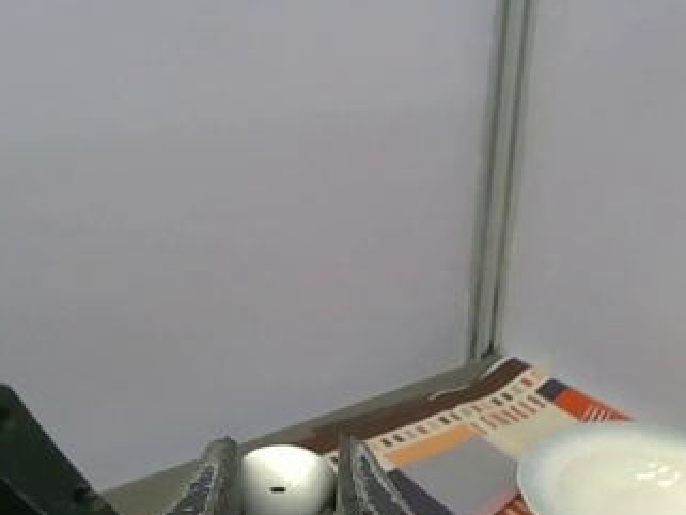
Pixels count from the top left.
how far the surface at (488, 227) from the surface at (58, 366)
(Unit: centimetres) 49 cm
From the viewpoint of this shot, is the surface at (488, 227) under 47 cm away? nope
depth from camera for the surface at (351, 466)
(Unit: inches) 5 in
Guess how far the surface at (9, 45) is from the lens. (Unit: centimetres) 61 cm
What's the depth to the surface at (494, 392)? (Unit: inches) 34 in
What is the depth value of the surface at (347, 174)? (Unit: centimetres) 82 cm
